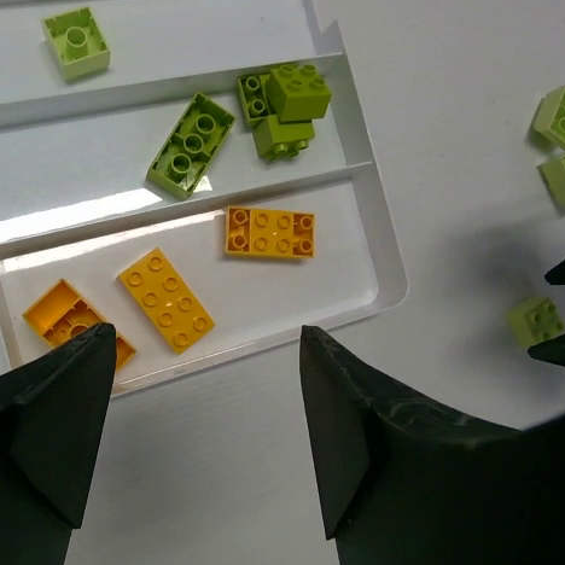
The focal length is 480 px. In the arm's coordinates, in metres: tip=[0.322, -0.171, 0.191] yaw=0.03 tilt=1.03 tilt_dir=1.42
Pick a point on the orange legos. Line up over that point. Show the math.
Orange legos: at (165, 300)
Going straight down, the gripper lands at: (142, 336)
Gap right in the picture ≈ 0.013 m
Gap up in the picture ≈ 0.024 m
Picture right, in the arm's axes = (cos(yaw), sin(yaw)) = (cos(0.03), sin(0.03)) = (1.000, 0.030)
Picture up, in the arm's axes = (-sin(yaw), cos(yaw)) = (-0.030, 1.000)
Move = gap right × picture right + gap up × picture up = 0.013 × (1.000, 0.030) + 0.024 × (-0.030, 1.000) = (0.012, 0.024) m
Target = tip + move = (0.322, -0.171) + (0.012, 0.024) = (0.334, -0.147) m
Length of the move = √(0.012² + 0.024²) = 0.027 m
Lined up before the move (within 0.02 m)? 0.027 ≥ 0.02, so no
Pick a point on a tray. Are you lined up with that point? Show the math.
Tray: at (353, 278)
Going straight down, the gripper lands at: (142, 336)
Gap right in the picture ≈ 0.156 m
Gap up in the picture ≈ 0.044 m
Picture right, in the arm's axes = (cos(yaw), sin(yaw)) = (cos(0.03), sin(0.03)) = (1.000, 0.030)
Picture up, in the arm's axes = (-sin(yaw), cos(yaw)) = (-0.030, 1.000)
Move = gap right × picture right + gap up × picture up = 0.156 × (1.000, 0.030) + 0.044 × (-0.030, 1.000) = (0.155, 0.049) m
Target = tip + move = (0.322, -0.171) + (0.155, 0.049) = (0.477, -0.122) m
Length of the move = √(0.155² + 0.049²) = 0.163 m
Lined up (within 0.02 m)? 0.163 ≥ 0.02, so no
